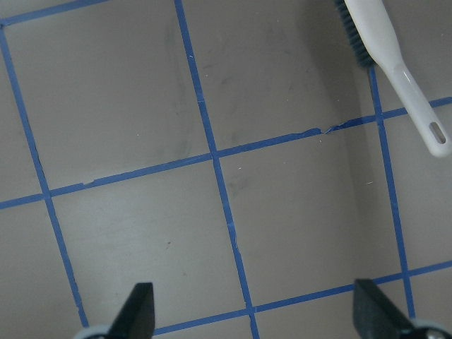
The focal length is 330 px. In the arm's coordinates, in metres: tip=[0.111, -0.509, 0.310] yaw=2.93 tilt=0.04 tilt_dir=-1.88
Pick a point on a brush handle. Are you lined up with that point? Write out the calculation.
Brush handle: at (432, 131)
Going straight down, the gripper lands at: (235, 198)
Gap right in the image ≈ 0.232 m
Gap up in the image ≈ 0.089 m
Image right, in the arm's axes = (cos(yaw), sin(yaw)) = (cos(2.93), sin(2.93)) = (-0.978, 0.210)
Image up, in the arm's axes = (-sin(yaw), cos(yaw)) = (-0.210, -0.978)
Move = gap right * image right + gap up * image up = 0.232 * (-0.978, 0.210) + 0.089 * (-0.210, -0.978) = (-0.246, -0.038) m
New position = tip + move = (0.111, -0.509) + (-0.246, -0.038) = (-0.135, -0.547) m
Length of the move = sqrt((-0.246)^2 + (-0.038)^2) = 0.249 m
Lined up (within 0.02 m)? 0.249 >= 0.02, so no
